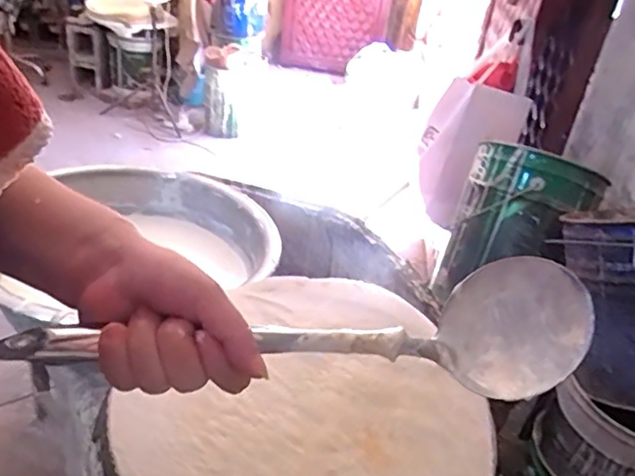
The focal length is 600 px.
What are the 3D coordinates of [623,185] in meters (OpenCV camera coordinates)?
(0.709, -0.122, 1.395)

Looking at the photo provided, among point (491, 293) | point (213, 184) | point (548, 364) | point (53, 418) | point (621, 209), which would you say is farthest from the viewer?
point (53, 418)

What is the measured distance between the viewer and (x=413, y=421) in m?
0.603

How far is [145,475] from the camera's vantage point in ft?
1.710

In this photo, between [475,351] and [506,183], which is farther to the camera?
[506,183]

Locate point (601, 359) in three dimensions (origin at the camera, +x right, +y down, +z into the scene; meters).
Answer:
(0.513, 0.220, 1.087)

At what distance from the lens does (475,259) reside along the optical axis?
1.283m

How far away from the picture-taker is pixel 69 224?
1.149ft

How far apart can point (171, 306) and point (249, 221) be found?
849 mm

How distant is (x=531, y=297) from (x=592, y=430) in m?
0.888

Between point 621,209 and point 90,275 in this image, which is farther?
point 621,209

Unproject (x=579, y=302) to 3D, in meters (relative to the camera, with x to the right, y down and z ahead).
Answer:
(0.159, 0.039, 0.366)

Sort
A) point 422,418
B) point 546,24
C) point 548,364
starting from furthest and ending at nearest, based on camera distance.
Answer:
point 546,24
point 422,418
point 548,364

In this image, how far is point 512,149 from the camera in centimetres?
128.5

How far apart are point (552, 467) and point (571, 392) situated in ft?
0.667

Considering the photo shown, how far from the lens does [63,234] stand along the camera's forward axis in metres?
0.348

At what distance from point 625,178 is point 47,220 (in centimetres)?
135.8

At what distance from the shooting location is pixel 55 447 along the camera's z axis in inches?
58.88

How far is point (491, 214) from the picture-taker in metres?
1.281

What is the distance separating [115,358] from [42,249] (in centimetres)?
8.7

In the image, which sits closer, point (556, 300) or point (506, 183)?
point (556, 300)

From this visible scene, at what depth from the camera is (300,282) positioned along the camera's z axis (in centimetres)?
77.8

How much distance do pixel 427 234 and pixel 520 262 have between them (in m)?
2.442
